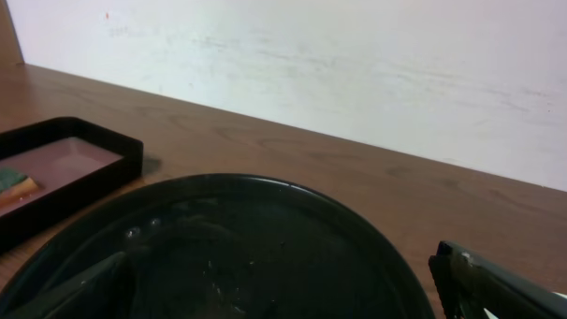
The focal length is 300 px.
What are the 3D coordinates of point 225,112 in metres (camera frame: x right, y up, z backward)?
(-0.129, 0.104, -0.676)

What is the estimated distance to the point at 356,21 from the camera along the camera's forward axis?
52.6 centimetres

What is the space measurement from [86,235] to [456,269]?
33.8 centimetres

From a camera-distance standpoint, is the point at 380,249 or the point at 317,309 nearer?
the point at 317,309

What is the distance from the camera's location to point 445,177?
52.5 cm

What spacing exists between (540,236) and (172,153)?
542 mm

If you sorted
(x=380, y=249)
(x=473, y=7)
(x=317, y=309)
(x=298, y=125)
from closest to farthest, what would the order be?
(x=317, y=309)
(x=380, y=249)
(x=473, y=7)
(x=298, y=125)

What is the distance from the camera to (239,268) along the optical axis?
302 millimetres

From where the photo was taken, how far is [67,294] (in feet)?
0.224

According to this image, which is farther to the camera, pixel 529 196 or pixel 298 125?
pixel 298 125

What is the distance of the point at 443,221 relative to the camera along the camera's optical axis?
1.360 feet

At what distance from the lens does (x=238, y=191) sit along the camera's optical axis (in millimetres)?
405

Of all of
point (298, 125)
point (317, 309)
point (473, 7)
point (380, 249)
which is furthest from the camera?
point (298, 125)

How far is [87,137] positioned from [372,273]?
0.460m

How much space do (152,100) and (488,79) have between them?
665 mm

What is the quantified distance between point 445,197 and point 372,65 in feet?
0.840

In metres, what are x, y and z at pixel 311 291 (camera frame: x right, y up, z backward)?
(0.026, -0.125, -0.288)

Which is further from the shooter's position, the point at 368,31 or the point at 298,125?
the point at 298,125

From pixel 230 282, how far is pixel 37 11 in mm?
897

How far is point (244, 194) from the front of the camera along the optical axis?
0.404m

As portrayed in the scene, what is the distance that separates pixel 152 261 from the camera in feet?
0.973

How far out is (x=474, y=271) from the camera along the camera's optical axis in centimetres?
7.4

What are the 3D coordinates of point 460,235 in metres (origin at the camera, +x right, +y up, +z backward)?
(0.227, -0.097, -0.392)
